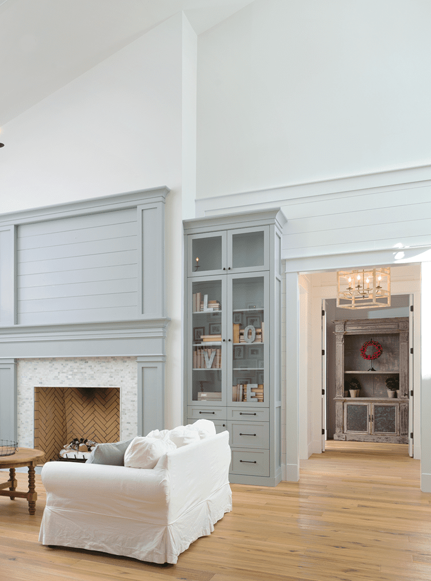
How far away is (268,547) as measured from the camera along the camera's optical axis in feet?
11.7

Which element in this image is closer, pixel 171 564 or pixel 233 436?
pixel 171 564

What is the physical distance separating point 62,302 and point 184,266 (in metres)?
1.68

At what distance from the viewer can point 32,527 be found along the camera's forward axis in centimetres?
405

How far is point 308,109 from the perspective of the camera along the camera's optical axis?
5.83 metres

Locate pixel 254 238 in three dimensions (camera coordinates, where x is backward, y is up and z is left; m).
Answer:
(-5.71, 0.59, -0.44)

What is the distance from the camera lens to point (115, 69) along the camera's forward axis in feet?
21.3

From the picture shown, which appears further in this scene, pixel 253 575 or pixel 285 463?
pixel 285 463

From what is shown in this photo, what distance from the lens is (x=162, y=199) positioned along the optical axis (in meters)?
5.93

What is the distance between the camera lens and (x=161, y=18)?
6.17 meters

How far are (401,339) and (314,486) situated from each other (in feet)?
15.2

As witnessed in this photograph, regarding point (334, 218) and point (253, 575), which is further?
point (334, 218)

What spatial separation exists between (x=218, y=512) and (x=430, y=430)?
238 cm

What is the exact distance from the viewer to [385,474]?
608 centimetres

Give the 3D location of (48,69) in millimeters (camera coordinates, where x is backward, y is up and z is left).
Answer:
(-6371, 2783, 2102)

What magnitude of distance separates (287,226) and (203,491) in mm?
3169

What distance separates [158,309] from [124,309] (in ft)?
1.61

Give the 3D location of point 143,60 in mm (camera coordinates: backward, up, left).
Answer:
(-6332, 2881, 903)

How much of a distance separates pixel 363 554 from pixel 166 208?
4132 mm

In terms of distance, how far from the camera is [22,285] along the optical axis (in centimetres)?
666

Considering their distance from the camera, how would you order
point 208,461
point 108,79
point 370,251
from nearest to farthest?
point 208,461 → point 370,251 → point 108,79

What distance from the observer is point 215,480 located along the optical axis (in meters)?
4.12

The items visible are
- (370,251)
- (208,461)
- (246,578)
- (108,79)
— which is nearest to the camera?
(246,578)
